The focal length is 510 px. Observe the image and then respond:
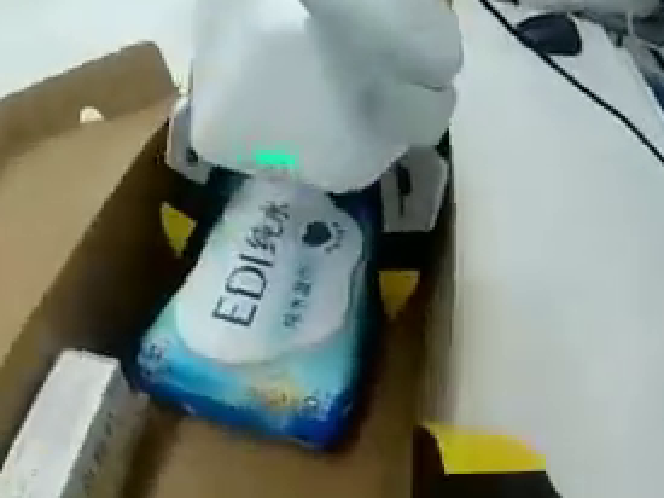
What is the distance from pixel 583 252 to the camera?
33.4 centimetres

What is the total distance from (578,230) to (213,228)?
264mm

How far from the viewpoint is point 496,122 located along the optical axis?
431 mm

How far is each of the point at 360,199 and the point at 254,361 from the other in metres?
0.10

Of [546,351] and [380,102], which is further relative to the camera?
[546,351]

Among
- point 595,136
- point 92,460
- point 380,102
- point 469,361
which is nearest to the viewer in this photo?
point 380,102

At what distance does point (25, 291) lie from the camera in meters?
0.18

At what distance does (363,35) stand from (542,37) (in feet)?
1.65

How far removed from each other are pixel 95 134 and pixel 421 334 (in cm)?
22.1

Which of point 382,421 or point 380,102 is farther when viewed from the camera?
point 382,421

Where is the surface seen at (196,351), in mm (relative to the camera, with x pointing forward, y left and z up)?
(205, 55, -43)

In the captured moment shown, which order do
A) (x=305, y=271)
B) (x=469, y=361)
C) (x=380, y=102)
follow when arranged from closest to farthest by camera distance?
(x=380, y=102), (x=305, y=271), (x=469, y=361)

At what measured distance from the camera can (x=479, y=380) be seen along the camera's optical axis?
0.27 metres

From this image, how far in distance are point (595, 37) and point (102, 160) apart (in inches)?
25.26

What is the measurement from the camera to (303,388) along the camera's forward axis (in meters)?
0.20

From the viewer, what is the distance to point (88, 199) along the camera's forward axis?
0.717 ft

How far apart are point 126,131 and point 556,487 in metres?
0.30

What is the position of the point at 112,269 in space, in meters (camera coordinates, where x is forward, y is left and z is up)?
(0.219, 0.100, -0.010)

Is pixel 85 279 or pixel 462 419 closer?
pixel 85 279

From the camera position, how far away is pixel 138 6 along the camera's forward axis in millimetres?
592

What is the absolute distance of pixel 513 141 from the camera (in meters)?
0.41

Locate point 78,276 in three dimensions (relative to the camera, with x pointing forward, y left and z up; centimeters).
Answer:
(19.3, 10.5, -1.3)

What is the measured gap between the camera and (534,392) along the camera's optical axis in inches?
10.37
